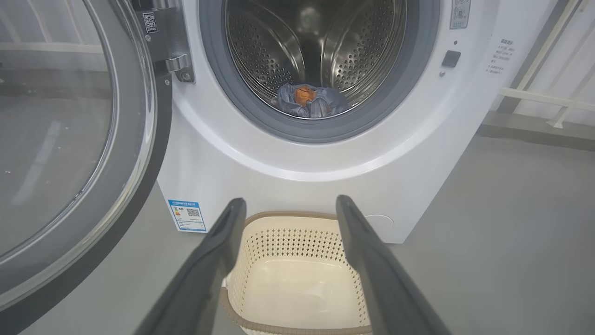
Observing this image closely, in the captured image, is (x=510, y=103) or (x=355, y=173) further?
(x=510, y=103)

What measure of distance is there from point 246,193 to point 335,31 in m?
0.437

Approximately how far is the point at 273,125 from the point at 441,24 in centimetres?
27.1

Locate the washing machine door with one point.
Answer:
(61, 140)

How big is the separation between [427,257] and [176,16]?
2.243 ft

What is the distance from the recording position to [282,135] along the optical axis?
15.06 inches

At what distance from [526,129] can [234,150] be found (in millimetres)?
1454

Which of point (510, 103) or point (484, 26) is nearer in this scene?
point (484, 26)

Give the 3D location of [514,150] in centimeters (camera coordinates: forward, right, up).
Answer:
(103.1, 101.9, 4.6)

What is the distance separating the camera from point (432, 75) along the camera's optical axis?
0.323 meters

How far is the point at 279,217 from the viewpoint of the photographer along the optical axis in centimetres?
46.5

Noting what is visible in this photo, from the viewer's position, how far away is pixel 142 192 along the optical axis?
0.920ft

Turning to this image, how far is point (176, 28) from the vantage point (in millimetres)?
273

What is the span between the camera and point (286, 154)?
40.6cm

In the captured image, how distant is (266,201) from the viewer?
458mm

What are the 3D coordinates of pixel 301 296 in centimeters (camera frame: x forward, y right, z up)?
(46.9, 0.8, -28.2)

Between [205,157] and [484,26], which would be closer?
[484,26]

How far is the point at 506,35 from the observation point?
0.276m
